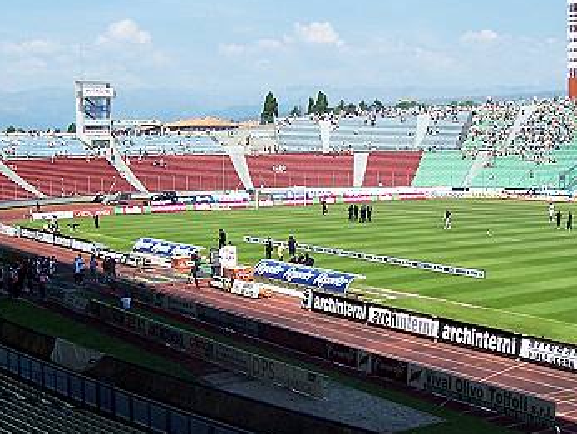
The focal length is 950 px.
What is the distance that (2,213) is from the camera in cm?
7468

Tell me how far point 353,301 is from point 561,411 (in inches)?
421

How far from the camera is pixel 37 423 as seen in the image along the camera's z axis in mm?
13867

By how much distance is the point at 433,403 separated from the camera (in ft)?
68.8

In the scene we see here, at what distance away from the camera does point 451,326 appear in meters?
26.4

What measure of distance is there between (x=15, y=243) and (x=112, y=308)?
26.3 meters

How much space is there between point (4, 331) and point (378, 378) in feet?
31.4

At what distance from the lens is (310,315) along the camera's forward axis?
31.2m

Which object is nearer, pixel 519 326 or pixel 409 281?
pixel 519 326

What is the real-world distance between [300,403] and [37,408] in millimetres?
6540

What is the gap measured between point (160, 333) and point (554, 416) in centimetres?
1134

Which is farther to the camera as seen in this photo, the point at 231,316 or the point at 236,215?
the point at 236,215

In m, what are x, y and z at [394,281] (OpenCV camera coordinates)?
(4.08, 2.49, 36.47)

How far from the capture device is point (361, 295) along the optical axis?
111 feet

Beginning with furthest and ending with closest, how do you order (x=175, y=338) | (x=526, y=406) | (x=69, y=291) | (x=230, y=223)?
(x=230, y=223), (x=69, y=291), (x=175, y=338), (x=526, y=406)

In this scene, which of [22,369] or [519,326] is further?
[519,326]

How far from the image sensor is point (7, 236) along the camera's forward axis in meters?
56.7

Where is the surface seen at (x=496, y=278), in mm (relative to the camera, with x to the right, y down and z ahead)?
(7982, 2364, 36456)

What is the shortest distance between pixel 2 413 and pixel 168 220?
5204cm

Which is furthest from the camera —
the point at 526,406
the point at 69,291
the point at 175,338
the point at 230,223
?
the point at 230,223

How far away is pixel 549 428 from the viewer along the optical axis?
18980 millimetres

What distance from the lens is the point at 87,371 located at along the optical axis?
2088cm

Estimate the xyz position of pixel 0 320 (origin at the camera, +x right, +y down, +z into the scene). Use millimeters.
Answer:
(-7384, 2647, 24630)
